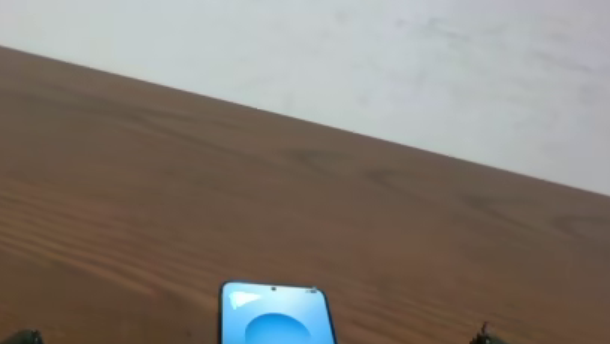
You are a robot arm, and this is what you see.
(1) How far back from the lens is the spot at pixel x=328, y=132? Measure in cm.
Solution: The camera is 61.1 cm from the spot at pixel x=328, y=132.
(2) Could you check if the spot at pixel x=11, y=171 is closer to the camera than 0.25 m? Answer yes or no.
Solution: No.
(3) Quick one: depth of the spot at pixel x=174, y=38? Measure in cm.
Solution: Roughly 59.8 cm.
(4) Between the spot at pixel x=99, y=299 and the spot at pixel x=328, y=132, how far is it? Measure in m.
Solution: It comes to 0.370 m.
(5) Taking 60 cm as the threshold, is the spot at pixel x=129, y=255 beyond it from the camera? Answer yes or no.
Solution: No.
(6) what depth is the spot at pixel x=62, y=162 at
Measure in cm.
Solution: 42.8 cm from the camera.
